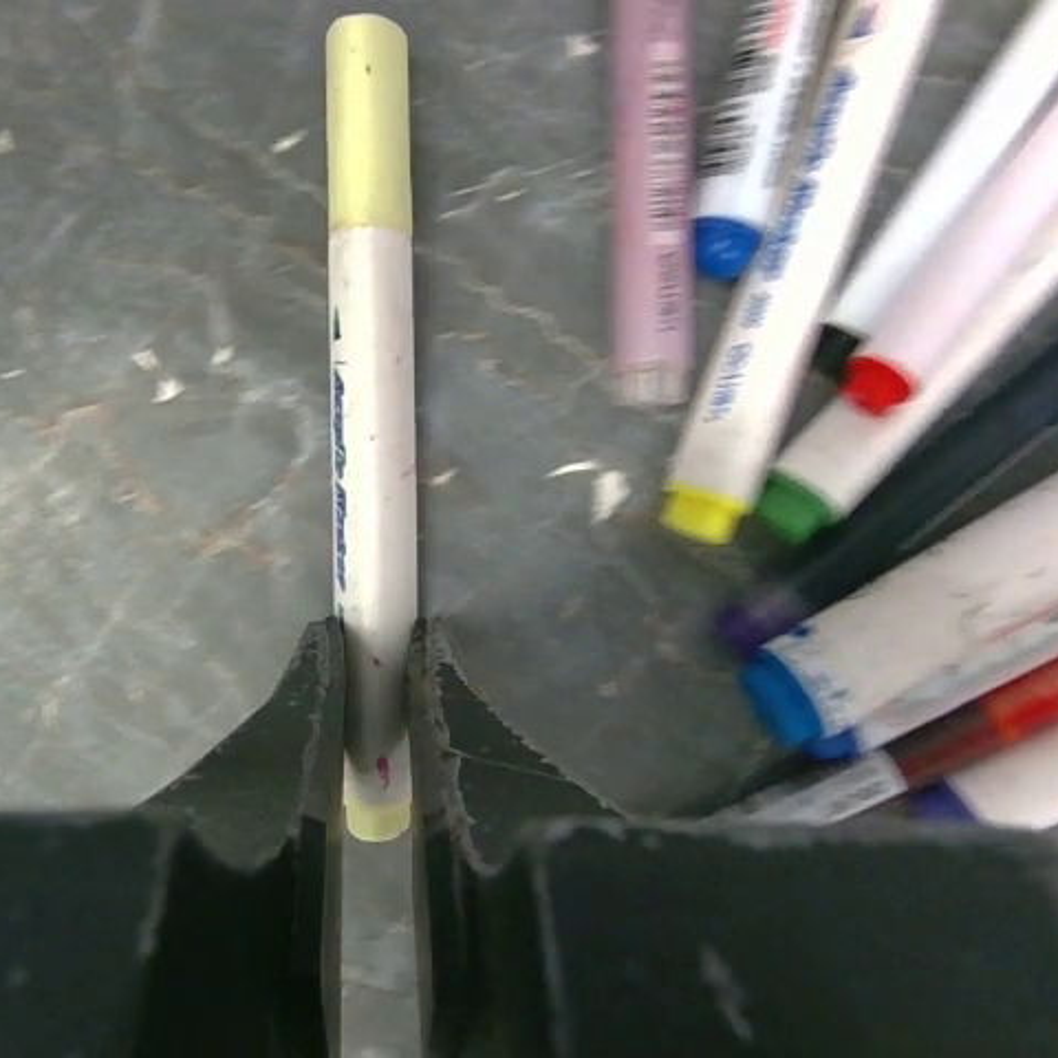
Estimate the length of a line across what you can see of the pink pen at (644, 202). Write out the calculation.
Real size: about 1.0 cm
Endpoints: (615, 202), (687, 202)
Apparent size = 687 - 615 = 72 px
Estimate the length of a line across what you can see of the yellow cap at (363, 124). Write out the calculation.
Real size: about 1.2 cm
Endpoints: (326, 125), (408, 123)
Apparent size = sqrt((408 - 326)^2 + (125 - 123)^2) = 82 px
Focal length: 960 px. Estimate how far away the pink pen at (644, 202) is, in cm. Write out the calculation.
Distance from the camera = focal length * real size / apparent size = 960 * 1.0 / 72 = 13.3 cm
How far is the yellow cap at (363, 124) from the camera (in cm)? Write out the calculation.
Distance from the camera = focal length * real size / apparent size = 960 * 1.2 / 82 = 14.0 cm
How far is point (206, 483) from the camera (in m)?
0.153
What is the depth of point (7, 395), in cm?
15.3
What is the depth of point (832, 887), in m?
0.032
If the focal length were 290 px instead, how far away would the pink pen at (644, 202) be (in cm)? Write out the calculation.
Distance from the camera = focal length * real size / apparent size = 290 * 1.0 / 72 = 4.0 cm
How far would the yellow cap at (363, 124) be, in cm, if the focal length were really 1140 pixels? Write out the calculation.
Distance from the camera = focal length * real size / apparent size = 1140 * 1.2 / 82 = 16.7 cm
